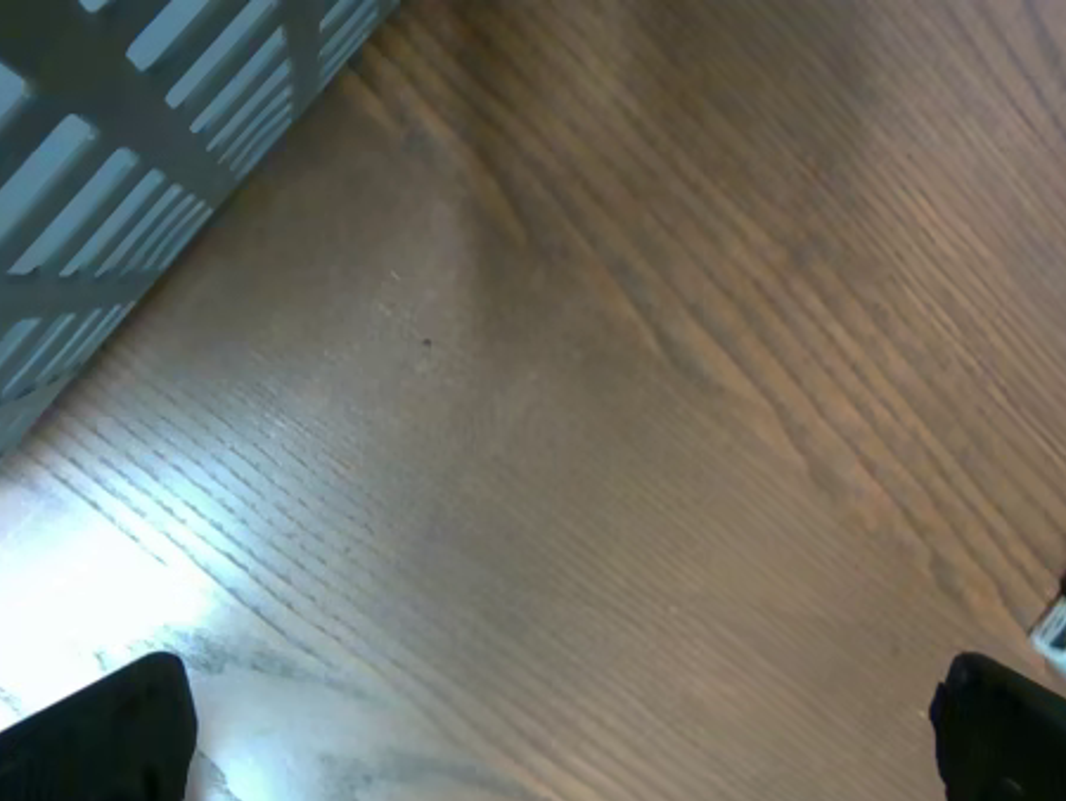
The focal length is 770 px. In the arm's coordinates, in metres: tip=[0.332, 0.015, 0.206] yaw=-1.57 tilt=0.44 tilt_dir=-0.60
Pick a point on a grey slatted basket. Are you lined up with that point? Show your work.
Grey slatted basket: at (34, 133)
Going straight down, the gripper lands at: (414, 461)
Error right in the picture ≈ -0.067 m
Error up in the picture ≈ 0.074 m
Picture right, in the arm's axes = (cos(yaw), sin(yaw)) = (cos(-1.57), sin(-1.57)) = (0.001, -1.000)
Picture up, in the arm's axes = (-sin(yaw), cos(yaw)) = (1.000, 0.001)
Move = error right × picture right + error up × picture up = -0.067 × (0.001, -1.000) + 0.074 × (1.000, 0.001) = (0.074, 0.067) m
Goal = tip + move = (0.332, 0.015) + (0.074, 0.067) = (0.406, 0.082) m
Distance to move = √(0.074² + 0.067²) = 0.100 m
Lined up (within 0.02 m)? 0.100 ≥ 0.02, so no
